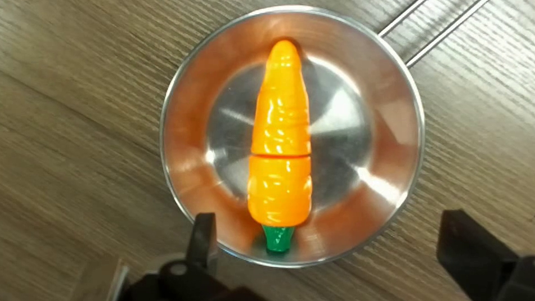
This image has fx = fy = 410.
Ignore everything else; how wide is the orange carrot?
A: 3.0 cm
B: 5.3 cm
A
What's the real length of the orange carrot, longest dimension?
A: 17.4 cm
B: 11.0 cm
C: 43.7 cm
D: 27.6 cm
B
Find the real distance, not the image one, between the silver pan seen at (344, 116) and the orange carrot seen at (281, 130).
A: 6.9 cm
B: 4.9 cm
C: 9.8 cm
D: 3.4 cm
B
